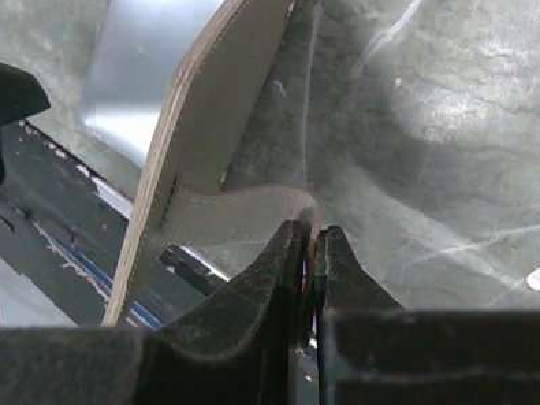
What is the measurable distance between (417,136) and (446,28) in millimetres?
32

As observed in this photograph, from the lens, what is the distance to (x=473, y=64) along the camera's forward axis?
0.134 metres

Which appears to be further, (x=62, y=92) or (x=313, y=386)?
(x=62, y=92)

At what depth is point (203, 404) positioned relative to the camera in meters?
0.047

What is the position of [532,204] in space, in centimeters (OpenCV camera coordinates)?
(7.0, 0.1, 13.5)

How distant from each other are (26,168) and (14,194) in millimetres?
28

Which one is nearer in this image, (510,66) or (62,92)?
(510,66)

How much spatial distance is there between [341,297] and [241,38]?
8.2cm

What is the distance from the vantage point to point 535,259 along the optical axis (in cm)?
14.0

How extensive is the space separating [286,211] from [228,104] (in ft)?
0.121

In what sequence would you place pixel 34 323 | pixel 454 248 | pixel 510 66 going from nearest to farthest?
pixel 510 66 < pixel 454 248 < pixel 34 323

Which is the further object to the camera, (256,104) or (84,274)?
(84,274)

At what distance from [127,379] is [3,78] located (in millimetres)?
187

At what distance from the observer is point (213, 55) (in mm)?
135

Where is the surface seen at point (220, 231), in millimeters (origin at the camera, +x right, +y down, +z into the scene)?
(-15, 9, 171)

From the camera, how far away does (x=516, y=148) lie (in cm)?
13.4

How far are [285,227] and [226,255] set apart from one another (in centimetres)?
9.4

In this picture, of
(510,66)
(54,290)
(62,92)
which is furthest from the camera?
(54,290)

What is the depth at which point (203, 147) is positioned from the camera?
0.161 m

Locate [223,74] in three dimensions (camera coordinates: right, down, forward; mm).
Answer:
(-12, -35, 147)

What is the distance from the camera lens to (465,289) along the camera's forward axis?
159 millimetres

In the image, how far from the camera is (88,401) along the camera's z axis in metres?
0.033

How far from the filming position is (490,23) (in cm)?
12.7
